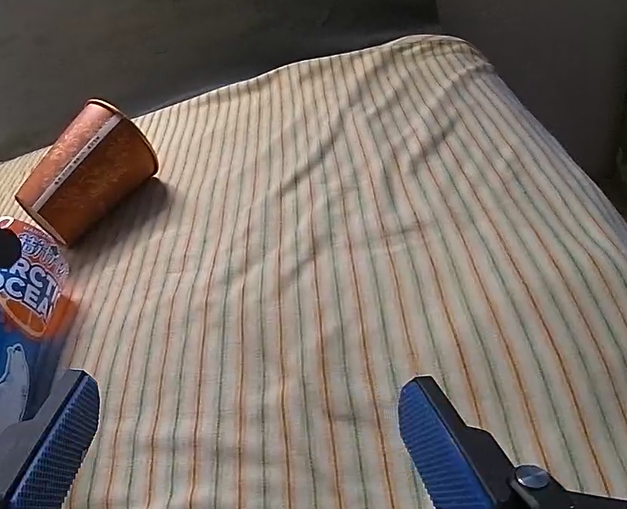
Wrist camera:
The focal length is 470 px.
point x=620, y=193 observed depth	55.5 cm
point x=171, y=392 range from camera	18.8 cm
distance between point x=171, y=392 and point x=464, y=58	33.5 cm
